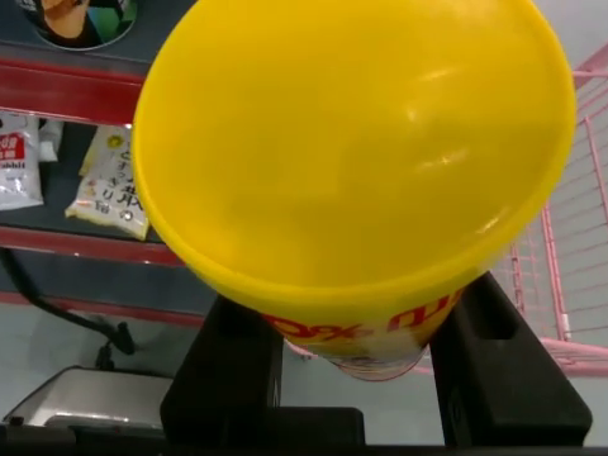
nearest to cam (the point at 27,94|the point at 375,400):
The point at 27,94
farther object (the point at 305,371 | the point at 109,184):
The point at 305,371
the point at 42,142 observed depth:
0.668 m
distance from the point at 133,324 to the point at 375,400:
0.655 m
camera depth of the point at 0,172:
0.651 m
depth to the point at 133,324:
1.084 m
the point at 42,142 → the point at 27,94 length:
0.449 m
